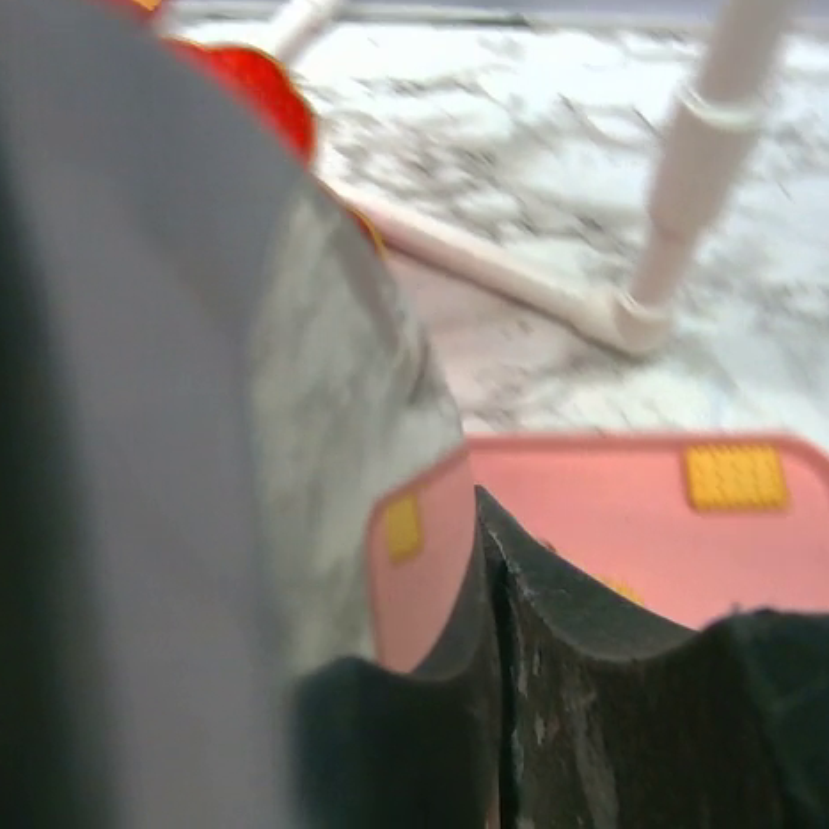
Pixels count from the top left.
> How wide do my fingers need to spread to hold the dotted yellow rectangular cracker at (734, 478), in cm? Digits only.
4.7
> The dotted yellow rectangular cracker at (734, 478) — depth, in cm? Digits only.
35.5
